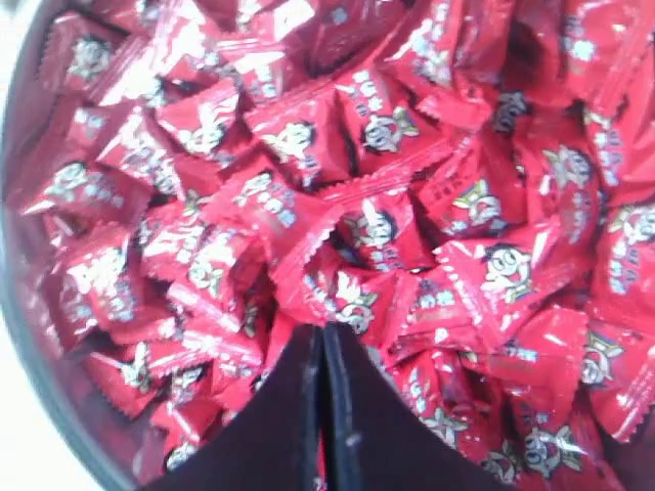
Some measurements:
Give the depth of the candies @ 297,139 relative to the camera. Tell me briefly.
The z-distance from the camera to the candies @ 297,139 is 0.151 meters.
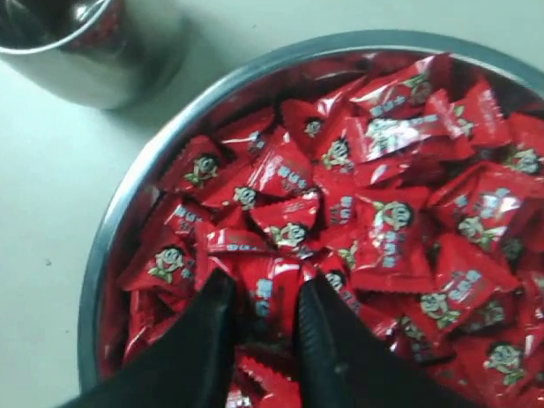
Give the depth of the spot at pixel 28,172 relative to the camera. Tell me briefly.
The z-distance from the camera to the spot at pixel 28,172 is 0.226 meters.
